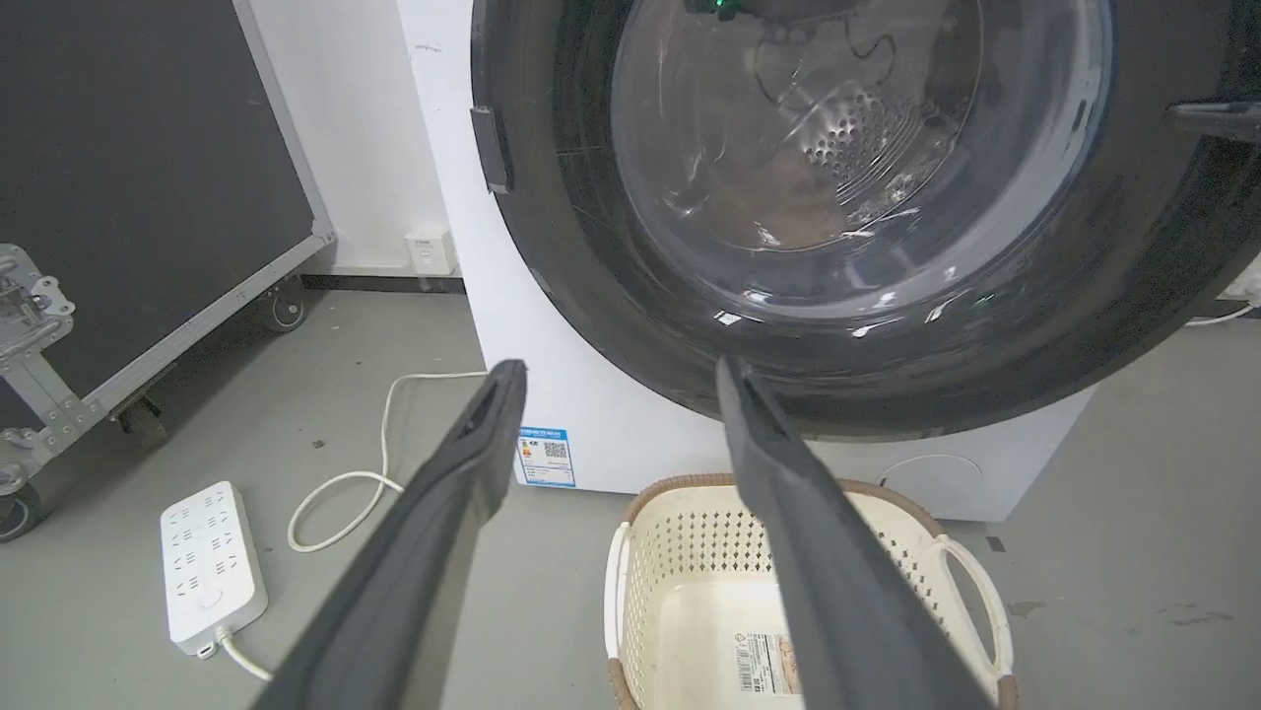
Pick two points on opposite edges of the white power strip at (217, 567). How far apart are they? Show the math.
Real size ~ 11.2 cm
Endpoints: (164, 581), (256, 558)
Apparent size = sqrt((256 - 164)**2 + (581 - 558)**2) = 95 px
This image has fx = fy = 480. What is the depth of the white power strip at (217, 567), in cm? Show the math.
Depth = focal length * real size / apparent size = 480 * 11.2 / 95 = 56.6 cm
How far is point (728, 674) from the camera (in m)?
0.477
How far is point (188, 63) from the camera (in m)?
0.748
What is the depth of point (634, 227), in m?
0.414
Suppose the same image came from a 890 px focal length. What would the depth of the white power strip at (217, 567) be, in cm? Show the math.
Depth = focal length * real size / apparent size = 890 * 11.2 / 95 = 104.9 cm
